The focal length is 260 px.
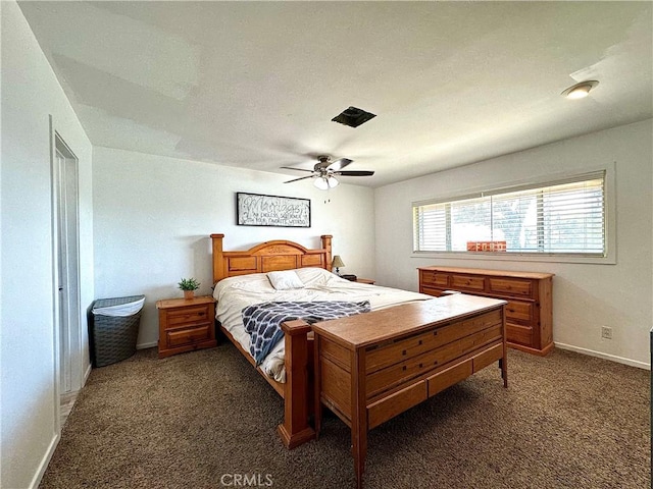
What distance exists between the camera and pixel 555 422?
1.84m

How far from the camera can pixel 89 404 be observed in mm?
2105

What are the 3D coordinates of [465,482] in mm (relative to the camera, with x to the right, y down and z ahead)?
(741, 1268, 1403)

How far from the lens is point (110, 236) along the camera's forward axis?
10.3ft

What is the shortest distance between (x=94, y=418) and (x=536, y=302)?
4.21 metres

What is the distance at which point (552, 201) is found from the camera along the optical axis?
10.6ft

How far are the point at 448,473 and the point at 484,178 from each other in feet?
11.8

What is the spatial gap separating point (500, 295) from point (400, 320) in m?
2.22

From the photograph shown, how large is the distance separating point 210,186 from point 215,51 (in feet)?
7.90

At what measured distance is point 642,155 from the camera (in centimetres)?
260

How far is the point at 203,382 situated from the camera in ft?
8.04

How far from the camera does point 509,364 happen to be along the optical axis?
8.99 feet

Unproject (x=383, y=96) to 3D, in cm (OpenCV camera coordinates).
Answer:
(44, -117, 207)

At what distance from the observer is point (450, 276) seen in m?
3.76

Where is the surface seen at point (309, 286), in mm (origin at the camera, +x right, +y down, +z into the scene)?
(-240, 602, 3752)

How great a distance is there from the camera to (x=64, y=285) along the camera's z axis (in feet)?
7.60

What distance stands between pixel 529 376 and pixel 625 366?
3.72 ft

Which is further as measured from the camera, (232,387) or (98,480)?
(232,387)

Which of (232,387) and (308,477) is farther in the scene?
(232,387)

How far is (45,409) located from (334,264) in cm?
360

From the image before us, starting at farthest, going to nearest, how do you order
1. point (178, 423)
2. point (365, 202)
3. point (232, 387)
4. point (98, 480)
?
point (365, 202) → point (232, 387) → point (178, 423) → point (98, 480)

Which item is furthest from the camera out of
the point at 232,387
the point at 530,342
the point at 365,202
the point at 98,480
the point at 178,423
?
the point at 365,202

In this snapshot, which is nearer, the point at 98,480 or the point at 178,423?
the point at 98,480
